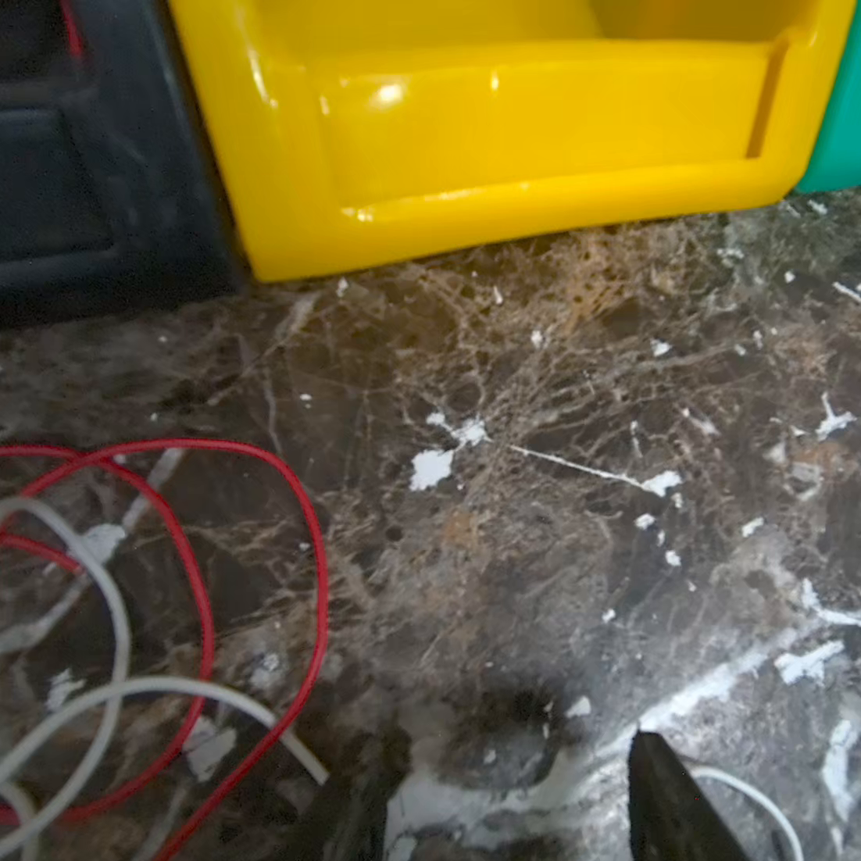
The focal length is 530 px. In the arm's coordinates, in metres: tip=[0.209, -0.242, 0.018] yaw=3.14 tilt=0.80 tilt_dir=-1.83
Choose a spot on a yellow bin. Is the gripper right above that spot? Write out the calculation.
Yellow bin: pixel (411, 128)
Where the gripper would land: (493, 753)
Error right in the picture ≈ -0.024 m
Error up in the picture ≈ 0.095 m
Picture right, in the arm's axes = (cos(yaw), sin(yaw)) = (cos(3.14), sin(3.14)) = (-1.000, 0.002)
Picture up, in the arm's axes = (-sin(yaw), cos(yaw)) = (-0.002, -1.000)
Move = error right × picture right + error up × picture up = -0.024 × (-1.000, 0.002) + 0.095 × (-0.002, -1.000) = (0.024, -0.095) m
Goal = tip + move = (0.209, -0.242) + (0.024, -0.095) = (0.233, -0.337) m
Length of the move = √(0.024² + (-0.095)²) = 0.098 m
Lined up (within 0.02 m)? 0.098 ≥ 0.02, so no
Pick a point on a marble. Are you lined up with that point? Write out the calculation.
Marble: pixel (806, 483)
Where the gripper would land: (493, 753)
Error right in the picture ≈ 0.084 m
Error up in the picture ≈ 0.057 m
Picture right, in the arm's axes = (cos(yaw), sin(yaw)) = (cos(3.14), sin(3.14)) = (-1.000, 0.002)
Picture up, in the arm's axes = (-sin(yaw), cos(yaw)) = (-0.002, -1.000)
Move = error right × picture right + error up × picture up = 0.084 × (-1.000, 0.002) + 0.057 × (-0.002, -1.000) = (-0.084, -0.057) m
Goal = tip + move = (0.209, -0.242) + (-0.084, -0.057) = (0.125, -0.299) m
Length of the move = √((-0.084)² + (-0.057)²) = 0.102 m
Lined up (within 0.02 m)? 0.102 ≥ 0.02, so no
